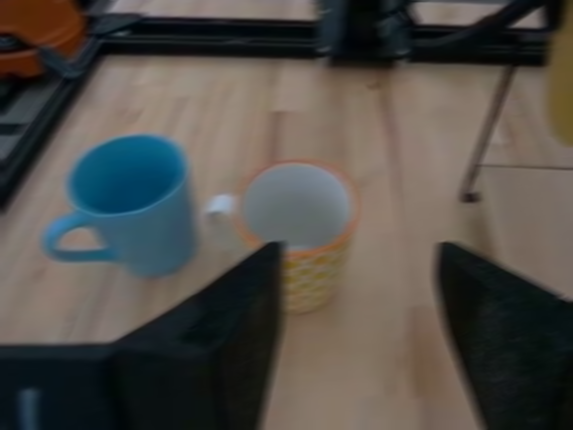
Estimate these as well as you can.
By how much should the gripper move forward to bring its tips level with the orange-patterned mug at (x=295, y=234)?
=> 0.213 m
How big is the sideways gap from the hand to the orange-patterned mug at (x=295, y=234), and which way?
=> 0.036 m left
